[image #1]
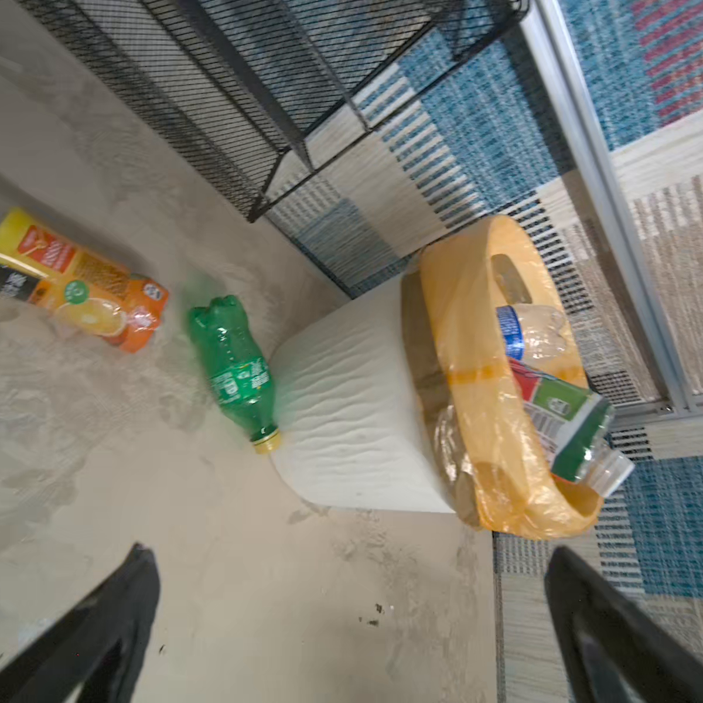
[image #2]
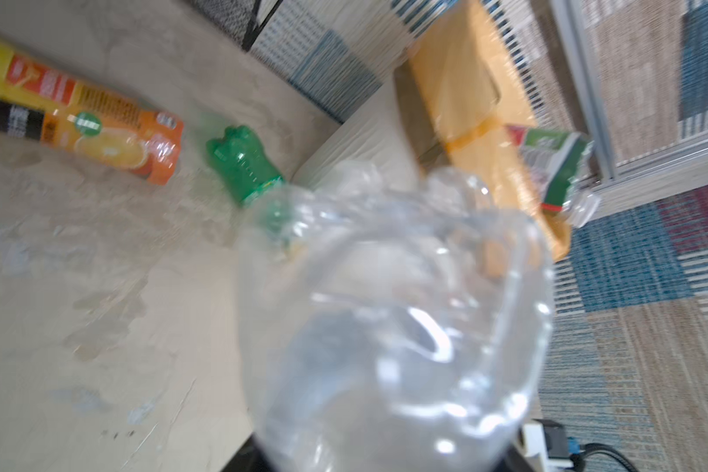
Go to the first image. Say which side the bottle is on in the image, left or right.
left
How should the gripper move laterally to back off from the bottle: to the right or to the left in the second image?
right
